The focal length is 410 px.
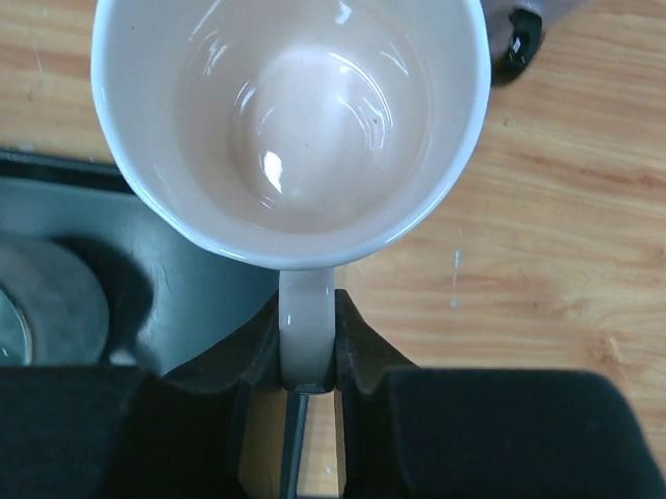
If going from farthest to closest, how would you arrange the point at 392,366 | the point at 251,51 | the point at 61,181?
the point at 61,181 → the point at 251,51 → the point at 392,366

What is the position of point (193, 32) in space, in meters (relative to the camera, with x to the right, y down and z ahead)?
(-0.037, -0.058, 0.109)

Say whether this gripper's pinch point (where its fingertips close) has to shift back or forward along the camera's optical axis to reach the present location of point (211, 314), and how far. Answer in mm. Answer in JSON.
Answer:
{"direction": "forward", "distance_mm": 116}

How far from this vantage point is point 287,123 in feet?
0.432

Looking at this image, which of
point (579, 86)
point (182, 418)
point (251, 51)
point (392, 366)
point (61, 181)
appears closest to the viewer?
point (182, 418)

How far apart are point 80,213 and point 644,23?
1.387ft

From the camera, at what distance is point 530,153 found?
0.294 meters

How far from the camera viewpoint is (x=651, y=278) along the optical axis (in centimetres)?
31.2

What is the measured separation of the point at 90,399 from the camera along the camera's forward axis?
3.2 centimetres

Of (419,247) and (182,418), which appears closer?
(182,418)

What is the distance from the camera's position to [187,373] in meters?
0.073

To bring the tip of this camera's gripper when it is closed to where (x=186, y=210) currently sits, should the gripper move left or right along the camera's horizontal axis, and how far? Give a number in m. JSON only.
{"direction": "left", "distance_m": 0.027}

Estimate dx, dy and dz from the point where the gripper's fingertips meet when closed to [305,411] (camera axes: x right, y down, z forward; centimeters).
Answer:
(-0.9, 8.4, 10.5)

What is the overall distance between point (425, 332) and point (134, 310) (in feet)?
0.643

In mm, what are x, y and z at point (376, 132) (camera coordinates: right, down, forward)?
(15, -37, 130)

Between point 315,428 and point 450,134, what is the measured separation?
9.49 inches

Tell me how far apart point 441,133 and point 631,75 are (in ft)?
0.986

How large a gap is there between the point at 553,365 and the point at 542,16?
237 mm

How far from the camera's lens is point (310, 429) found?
27.8 centimetres

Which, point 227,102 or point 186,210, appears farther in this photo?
point 227,102

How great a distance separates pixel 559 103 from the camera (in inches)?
11.63

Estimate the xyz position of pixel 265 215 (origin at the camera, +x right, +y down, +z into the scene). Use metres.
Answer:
(-0.020, -0.010, 0.128)

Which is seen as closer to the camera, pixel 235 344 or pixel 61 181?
pixel 235 344

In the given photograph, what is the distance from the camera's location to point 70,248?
25.1cm

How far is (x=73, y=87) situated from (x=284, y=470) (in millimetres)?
275

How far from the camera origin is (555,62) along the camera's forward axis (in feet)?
0.963

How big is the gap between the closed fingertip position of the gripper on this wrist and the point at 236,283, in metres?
0.130
